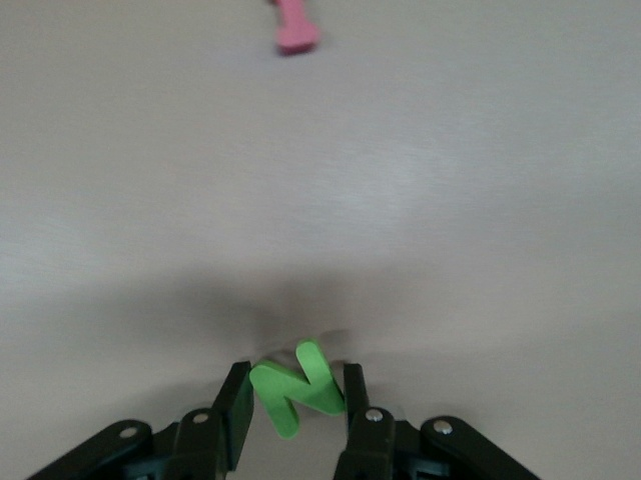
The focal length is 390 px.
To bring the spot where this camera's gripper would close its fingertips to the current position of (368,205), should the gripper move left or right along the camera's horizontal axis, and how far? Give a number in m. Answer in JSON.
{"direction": "right", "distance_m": 0.030}

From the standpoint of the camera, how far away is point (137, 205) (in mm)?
174

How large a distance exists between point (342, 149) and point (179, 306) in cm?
10.2

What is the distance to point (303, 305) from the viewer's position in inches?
6.89

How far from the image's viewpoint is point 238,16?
0.166 metres

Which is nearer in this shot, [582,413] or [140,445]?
[140,445]

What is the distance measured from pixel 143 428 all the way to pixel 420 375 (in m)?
0.118

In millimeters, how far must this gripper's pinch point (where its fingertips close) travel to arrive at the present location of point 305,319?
27

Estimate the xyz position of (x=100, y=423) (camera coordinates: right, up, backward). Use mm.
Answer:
(-107, -87, -184)

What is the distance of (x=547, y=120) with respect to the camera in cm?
16.2

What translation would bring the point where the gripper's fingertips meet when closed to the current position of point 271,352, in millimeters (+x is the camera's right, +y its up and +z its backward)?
(-13, 9, -14)

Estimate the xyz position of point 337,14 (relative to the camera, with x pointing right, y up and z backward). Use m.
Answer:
(0.006, 0.096, -0.163)

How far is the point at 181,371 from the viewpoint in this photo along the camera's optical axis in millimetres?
181

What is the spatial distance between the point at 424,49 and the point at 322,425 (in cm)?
17.3

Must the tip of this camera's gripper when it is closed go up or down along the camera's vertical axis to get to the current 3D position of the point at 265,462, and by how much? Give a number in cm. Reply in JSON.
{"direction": "down", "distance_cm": 4.7}

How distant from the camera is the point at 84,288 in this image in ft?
0.580

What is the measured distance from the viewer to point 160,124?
6.80 inches

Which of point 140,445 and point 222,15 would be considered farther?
point 222,15

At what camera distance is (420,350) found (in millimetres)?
176

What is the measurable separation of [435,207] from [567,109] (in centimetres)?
6.7

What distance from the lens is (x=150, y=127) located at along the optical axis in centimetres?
17.3

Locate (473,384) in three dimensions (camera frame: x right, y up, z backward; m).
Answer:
(0.068, -0.065, -0.176)

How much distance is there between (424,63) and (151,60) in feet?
0.392

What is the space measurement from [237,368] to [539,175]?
148mm
